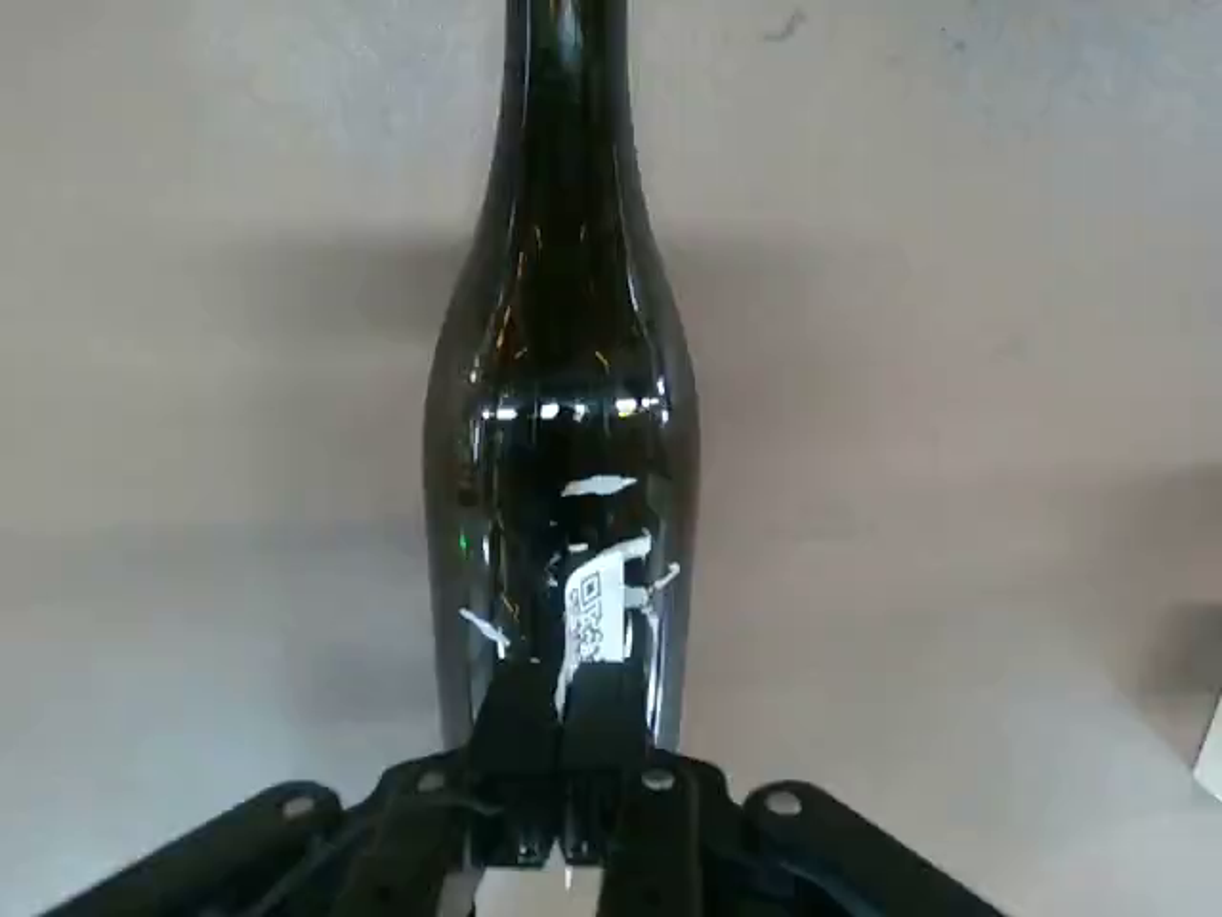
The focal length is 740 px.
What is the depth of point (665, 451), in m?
0.210
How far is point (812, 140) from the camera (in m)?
0.244
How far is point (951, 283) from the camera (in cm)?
27.1
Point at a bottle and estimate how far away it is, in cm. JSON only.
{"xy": [562, 425], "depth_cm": 19.8}
